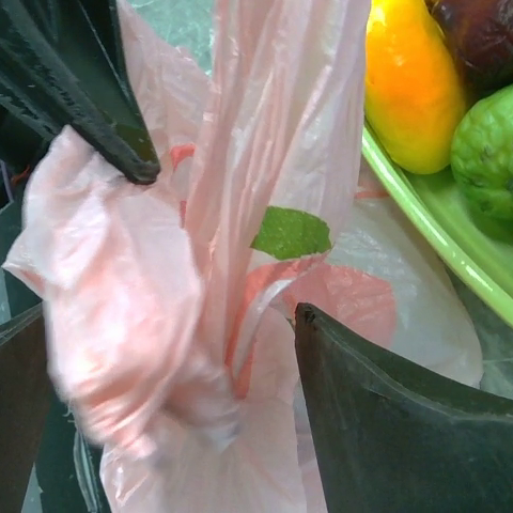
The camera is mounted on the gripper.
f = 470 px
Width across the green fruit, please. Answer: About 0.011 meters.
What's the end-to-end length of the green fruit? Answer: About 0.017 meters.
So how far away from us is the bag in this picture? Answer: About 0.098 meters.
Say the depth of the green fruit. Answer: About 0.106 meters.
